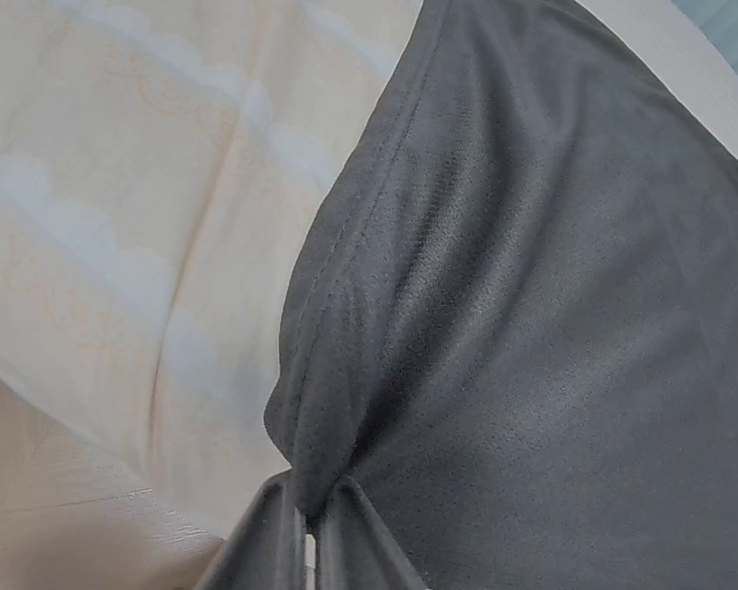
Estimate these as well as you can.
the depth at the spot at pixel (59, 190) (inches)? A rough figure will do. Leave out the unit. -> 4
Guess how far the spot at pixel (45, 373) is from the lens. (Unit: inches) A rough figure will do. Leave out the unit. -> 4
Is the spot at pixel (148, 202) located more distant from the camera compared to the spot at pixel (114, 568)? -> no
